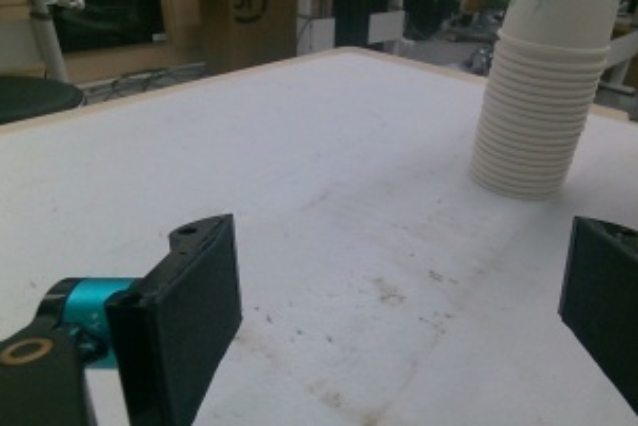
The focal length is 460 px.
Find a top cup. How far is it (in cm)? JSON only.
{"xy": [560, 15], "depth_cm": 26.8}
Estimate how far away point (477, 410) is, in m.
0.183
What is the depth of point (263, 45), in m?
2.515
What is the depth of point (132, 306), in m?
0.066
